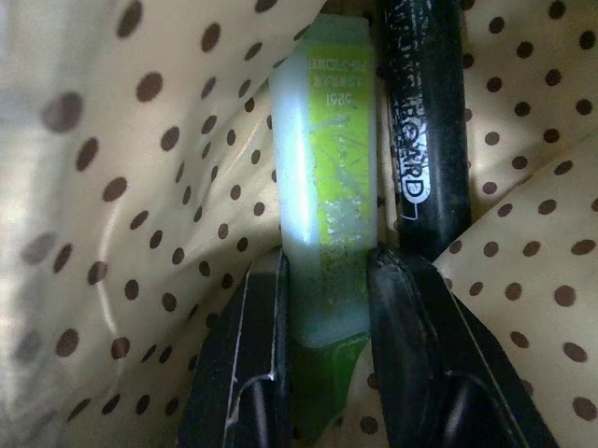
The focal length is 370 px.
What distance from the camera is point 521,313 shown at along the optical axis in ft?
0.267

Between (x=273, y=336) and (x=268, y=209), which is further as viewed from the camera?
(x=268, y=209)

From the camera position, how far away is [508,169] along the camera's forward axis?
10.1 centimetres

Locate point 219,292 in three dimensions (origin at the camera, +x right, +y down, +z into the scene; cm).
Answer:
(-1.9, 1.8, 9.6)

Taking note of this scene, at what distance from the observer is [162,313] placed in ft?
0.254

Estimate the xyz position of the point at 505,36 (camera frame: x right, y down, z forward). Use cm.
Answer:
(5.6, -5.0, 9.5)

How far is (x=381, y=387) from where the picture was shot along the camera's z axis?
7.8 centimetres

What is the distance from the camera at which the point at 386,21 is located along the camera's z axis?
0.305 feet

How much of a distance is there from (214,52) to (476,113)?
0.243ft

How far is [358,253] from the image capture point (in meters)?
0.092

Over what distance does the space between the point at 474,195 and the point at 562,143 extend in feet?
0.086

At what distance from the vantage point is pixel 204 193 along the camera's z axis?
0.087 meters

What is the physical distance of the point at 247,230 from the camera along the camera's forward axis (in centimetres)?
9.9

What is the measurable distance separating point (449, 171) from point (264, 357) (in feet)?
0.220

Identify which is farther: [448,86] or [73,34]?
[448,86]

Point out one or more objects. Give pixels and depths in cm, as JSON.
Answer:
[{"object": "light-green highlighter", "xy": [326, 167], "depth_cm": 8.5}]

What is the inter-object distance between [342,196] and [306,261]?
0.018 meters
